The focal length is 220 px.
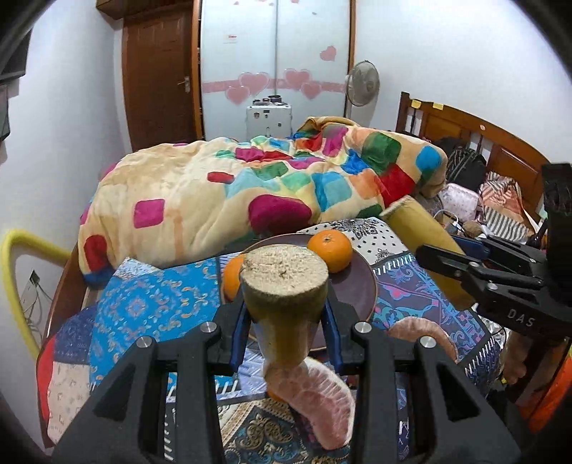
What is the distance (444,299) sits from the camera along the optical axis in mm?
249

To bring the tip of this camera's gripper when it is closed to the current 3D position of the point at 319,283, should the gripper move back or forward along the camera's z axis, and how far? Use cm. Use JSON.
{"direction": "back", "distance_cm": 5.5}

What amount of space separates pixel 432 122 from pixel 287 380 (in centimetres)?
166.0

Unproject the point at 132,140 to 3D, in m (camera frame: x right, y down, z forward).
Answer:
(-1.862, -1.076, 1.999)

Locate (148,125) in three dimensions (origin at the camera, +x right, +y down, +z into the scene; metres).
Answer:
(-1.622, -1.222, 1.982)

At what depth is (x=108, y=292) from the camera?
255 millimetres

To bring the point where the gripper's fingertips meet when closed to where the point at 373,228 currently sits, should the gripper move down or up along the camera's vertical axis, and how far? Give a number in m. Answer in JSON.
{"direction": "up", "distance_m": 0.037}

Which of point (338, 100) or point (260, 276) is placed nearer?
point (260, 276)

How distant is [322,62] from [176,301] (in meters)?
2.292

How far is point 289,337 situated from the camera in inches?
3.44

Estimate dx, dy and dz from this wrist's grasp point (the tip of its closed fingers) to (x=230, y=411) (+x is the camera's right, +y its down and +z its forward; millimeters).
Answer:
(-54, 140, 22)

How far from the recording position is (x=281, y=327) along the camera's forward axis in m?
0.082

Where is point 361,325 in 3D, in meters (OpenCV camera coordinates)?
(0.029, 0.037, 0.077)

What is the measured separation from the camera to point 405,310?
247 mm

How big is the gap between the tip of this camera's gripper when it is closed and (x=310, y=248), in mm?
162

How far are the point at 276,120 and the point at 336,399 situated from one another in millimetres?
1754

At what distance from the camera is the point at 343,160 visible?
81.7cm

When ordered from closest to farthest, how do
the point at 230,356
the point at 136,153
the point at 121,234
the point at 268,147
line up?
1. the point at 230,356
2. the point at 121,234
3. the point at 136,153
4. the point at 268,147

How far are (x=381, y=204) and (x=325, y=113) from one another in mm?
1782

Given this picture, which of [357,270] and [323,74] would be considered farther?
[323,74]

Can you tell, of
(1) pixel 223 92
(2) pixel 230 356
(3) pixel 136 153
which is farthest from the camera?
(1) pixel 223 92

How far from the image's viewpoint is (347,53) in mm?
1645

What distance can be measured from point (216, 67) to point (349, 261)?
2018 millimetres

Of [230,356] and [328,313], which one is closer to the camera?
[230,356]

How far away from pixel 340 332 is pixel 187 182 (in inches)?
23.82

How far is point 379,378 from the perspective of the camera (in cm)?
5.0

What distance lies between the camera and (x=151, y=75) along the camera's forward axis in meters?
1.637
